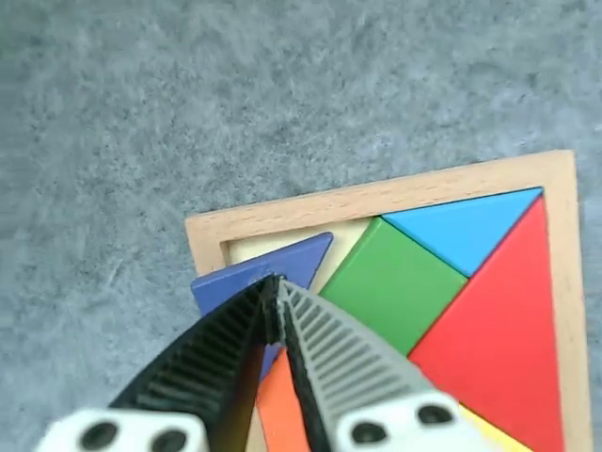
Prompt: Depth ordering question: the spot at pixel column 443, row 56 in front of the spot at pixel column 382, row 352 relative to the camera? (Y/N)
Response: N

Prompt: depth from camera for the spot at pixel column 169, row 300
Round it. Say it as you would aloud.
Response: Six inches

Prompt: The spot at pixel column 172, row 403 and the spot at pixel column 578, row 396: which is further from the camera?
Response: The spot at pixel column 578, row 396

